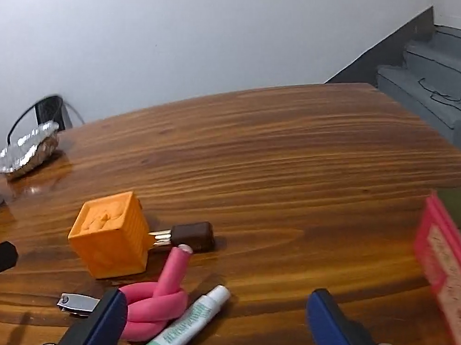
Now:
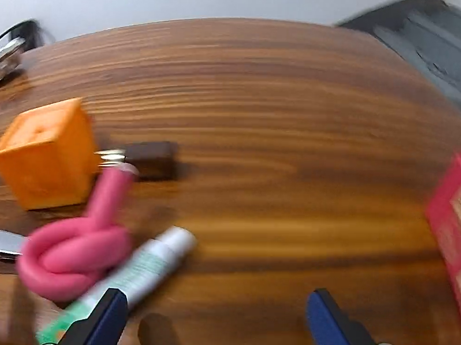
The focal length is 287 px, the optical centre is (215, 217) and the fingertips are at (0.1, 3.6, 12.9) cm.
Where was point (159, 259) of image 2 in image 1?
[206, 307]
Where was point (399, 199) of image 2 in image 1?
[388, 241]
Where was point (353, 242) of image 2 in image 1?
[352, 280]
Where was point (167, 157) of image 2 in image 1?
[207, 234]
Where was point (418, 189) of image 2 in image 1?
[405, 230]
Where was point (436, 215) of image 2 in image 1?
[419, 249]
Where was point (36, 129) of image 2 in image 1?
[103, 217]
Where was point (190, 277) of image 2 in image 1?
[229, 319]
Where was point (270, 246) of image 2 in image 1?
[286, 292]
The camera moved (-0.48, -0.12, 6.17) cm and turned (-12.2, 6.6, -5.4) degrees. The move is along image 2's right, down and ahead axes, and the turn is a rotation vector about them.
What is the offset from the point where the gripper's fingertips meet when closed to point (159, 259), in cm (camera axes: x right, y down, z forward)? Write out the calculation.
In image 1: (206, 307)
Lens distortion: too large to triangulate
Depth ≈ 13.6 cm
Right of the camera = (x - centre x) · depth / focal length = (159 - 215) · 13.6 / 287 = -2.7 cm
Down from the camera = (y - centre y) · depth / focal length = (259 - 217) · 13.6 / 287 = 2.0 cm
Offset = (right, down, depth) - fingertips = (-2.7, 2.0, 13.6) - (0.1, 3.6, 12.9) = (-2.8, -1.6, 0.7) cm
Between the fingers? maybe
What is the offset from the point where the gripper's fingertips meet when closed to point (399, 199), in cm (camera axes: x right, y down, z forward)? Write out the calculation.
In image 1: (388, 241)
Lens distortion: significant, but it mostly cancels in the depth
With the camera's turn undone = (388, 241) rotated by (12.2, -6.6, 5.4) degrees = (346, 194)
Disparity in x = 346 - 399 = -53 px
Pixels from centre = 346 - 215 = 131 px
Depth = (focal length · move right - pixels from centre · move ahead) / disparity = (287 · (-0.48) - 131 · 6.17) / (-53) = (-137.76 - 808.27) / (-53) = -946.03 / (-53) = 17.8 cm
Right of the camera ≈ 13.4 cm
Down from the camera ≈ -1.3 cm
Offset = (right, down, depth) - fingertips = (13.4, -1.3, 17.8) - (0.1, 3.6, 12.9) = (13.3, -4.9, 4.9) cm
Between the fingers? no
